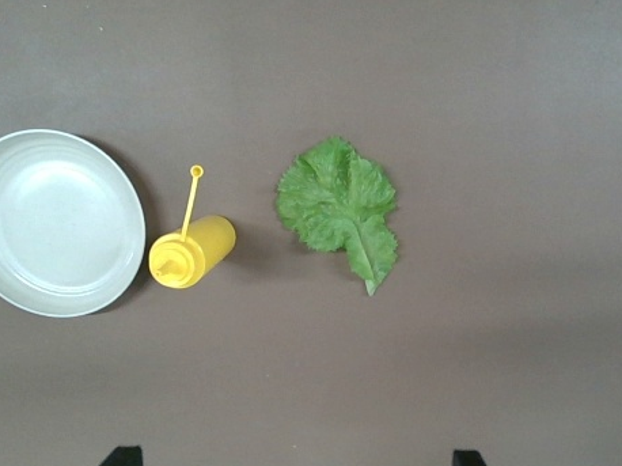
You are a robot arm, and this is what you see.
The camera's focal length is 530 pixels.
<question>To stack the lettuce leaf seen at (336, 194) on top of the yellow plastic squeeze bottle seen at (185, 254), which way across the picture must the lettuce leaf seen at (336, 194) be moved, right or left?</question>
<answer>left</answer>
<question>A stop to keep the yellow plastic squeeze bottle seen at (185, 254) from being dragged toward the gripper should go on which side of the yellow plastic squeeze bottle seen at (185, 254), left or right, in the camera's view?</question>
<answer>right</answer>
